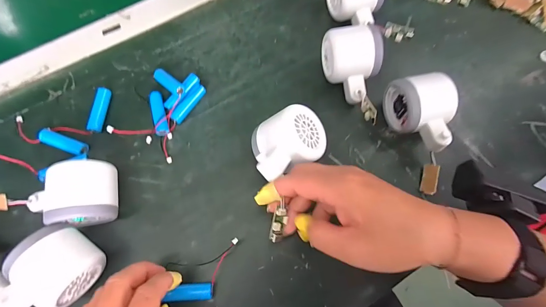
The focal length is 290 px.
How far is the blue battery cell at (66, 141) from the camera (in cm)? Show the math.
Edges: (38, 132), (87, 152)
True size: about 5.7 cm
Size in pixels = sqrt((87 - 38)^2 + (152 - 132)^2) = 53 px
Distance = focal length * true size / size in pixels = 290 * 5.7 / 53 = 31.2 cm
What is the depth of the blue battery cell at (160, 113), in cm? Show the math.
Edges: (153, 91), (163, 135)
True size: about 5.3 cm
Size in pixels = sqrt((163 - 153)^2 + (135 - 91)^2) = 45 px
Distance = focal length * true size / size in pixels = 290 * 5.3 / 45 = 34.2 cm
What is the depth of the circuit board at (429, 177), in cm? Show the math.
Edges: (432, 164), (427, 195)
True size: about 3.4 cm
Size in pixels = sqrt((432 - 427)^2 + (195 - 164)^2) = 31 px
Distance = focal length * true size / size in pixels = 290 * 3.4 / 31 = 31.8 cm
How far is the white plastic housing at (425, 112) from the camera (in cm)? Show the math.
Edges: (433, 72), (433, 152)
True size: about 8.6 cm
Size in pixels = 152 - 72 = 80 px
Distance = focal length * true size / size in pixels = 290 * 8.6 / 80 = 31.2 cm
